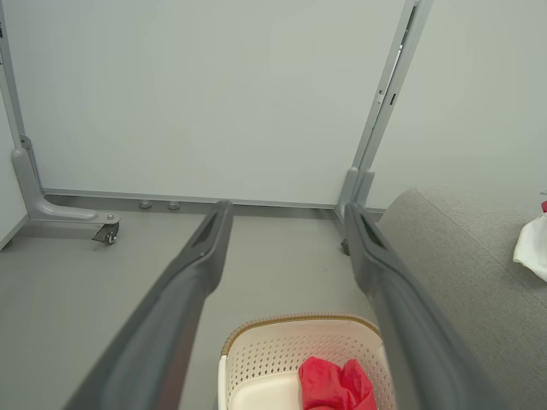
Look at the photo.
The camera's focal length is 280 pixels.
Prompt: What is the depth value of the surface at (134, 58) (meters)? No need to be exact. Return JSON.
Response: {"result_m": 0.67}

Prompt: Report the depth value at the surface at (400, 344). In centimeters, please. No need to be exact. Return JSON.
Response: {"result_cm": 7}

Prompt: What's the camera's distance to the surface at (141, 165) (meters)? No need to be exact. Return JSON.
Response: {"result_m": 0.82}

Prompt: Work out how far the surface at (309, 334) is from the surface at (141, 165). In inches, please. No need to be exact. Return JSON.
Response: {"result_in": 26}

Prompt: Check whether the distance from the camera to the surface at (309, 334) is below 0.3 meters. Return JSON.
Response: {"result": false}

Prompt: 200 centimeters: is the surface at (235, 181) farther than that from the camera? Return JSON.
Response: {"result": false}

